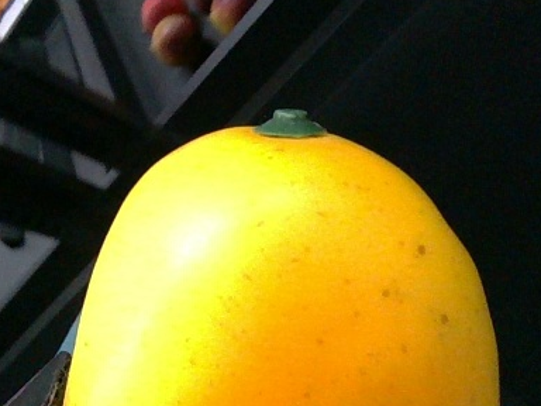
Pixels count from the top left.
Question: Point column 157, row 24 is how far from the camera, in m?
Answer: 0.874

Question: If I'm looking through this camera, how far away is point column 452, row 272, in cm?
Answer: 7.2

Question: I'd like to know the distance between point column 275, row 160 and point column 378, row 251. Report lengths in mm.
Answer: 17

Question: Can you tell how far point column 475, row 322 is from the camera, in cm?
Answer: 7.2

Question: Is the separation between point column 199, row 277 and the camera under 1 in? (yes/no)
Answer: no

